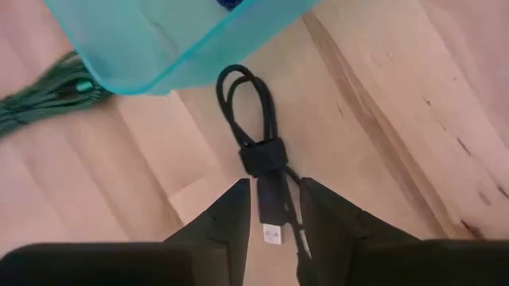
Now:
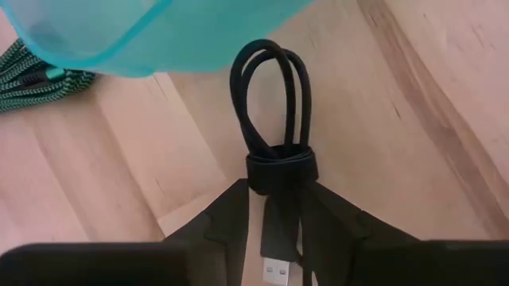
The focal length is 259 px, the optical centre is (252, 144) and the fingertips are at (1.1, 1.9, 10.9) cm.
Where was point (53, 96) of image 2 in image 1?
[83, 105]
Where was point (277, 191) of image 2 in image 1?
[264, 173]
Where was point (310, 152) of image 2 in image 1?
[281, 143]
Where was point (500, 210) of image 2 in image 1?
[410, 178]
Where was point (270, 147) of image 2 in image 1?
[256, 143]
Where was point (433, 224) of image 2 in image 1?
[368, 192]
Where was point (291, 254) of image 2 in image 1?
[282, 218]
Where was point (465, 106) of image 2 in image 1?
[383, 103]
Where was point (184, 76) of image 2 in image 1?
[186, 89]
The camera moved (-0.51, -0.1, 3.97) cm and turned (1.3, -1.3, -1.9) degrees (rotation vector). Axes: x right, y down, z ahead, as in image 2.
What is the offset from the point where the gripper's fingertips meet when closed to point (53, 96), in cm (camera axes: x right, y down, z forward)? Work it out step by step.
In image 1: (83, 105)
Lens distortion: small
With the camera's turn undone = (83, 105) rotated by (-1.3, 1.3, 1.9) degrees = (93, 106)
Parallax in x = 93 - 53 = 40 px
Pixels from centre = 93 - 252 = -159 px
Depth = (focal length × move right - pixels from centre × move ahead) / parallax = (259 × (-0.51) - (-159) × 3.97) / 40 = (-132.09 - (-631.23)) / 40 = 499.14 / 40 = 12.5 cm
Right of the camera = (x - centre x) × depth / focal length = (53 - 252) × 12.5 / 259 = -9.6 cm
Down from the camera = (y - centre y) × depth / focal length = (96 - 144) × 12.5 / 259 = -2.3 cm
Offset = (right, down, depth) - fingertips = (-9.6, -2.3, 12.5) - (1.1, 1.9, 10.9) = (-10.7, -4.2, 1.6) cm
Between the fingers? no
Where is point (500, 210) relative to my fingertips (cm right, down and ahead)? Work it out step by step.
In image 1: (410, 178)
Lens distortion: small
With the camera's turn undone = (410, 178) rotated by (-1.3, 1.3, 1.9) degrees = (417, 190)
Parallax in x = 417 - 500 = -83 px
Pixels from centre = 417 - 252 = 165 px
Depth = (focal length × move right - pixels from centre × move ahead) / parallax = (259 × (-0.51) - 165 × 3.97) / (-83) = (-132.09 - 655.05) / (-83) = -787.14 / (-83) = 9.5 cm
Right of the camera = (x - centre x) × depth / focal length = (500 - 252) × 9.5 / 259 = 9.1 cm
Down from the camera = (y - centre y) × depth / focal length = (210 - 144) × 9.5 / 259 = 2.4 cm
Offset = (right, down, depth) - fingertips = (9.1, 2.4, 9.5) - (1.1, 1.9, 10.9) = (8.0, 0.5, -1.4) cm
Between the fingers? no
